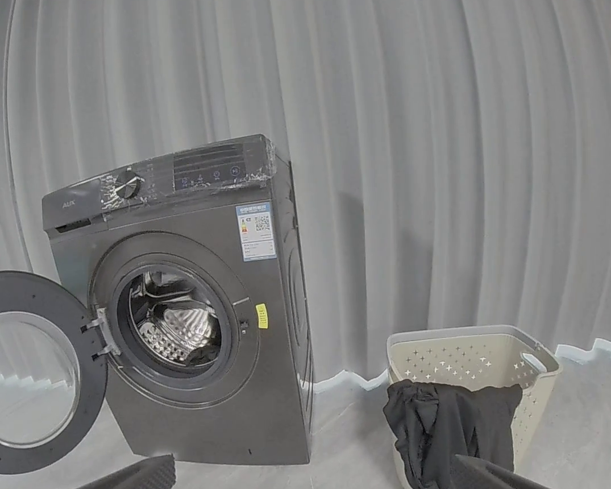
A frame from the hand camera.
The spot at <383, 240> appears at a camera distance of 101.4 centimetres.
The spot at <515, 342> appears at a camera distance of 66.0 centimetres.
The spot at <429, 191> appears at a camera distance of 93.8 centimetres.
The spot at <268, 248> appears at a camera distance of 58.8 centimetres.
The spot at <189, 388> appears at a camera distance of 65.9 centimetres.
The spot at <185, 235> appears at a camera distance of 59.3 centimetres.
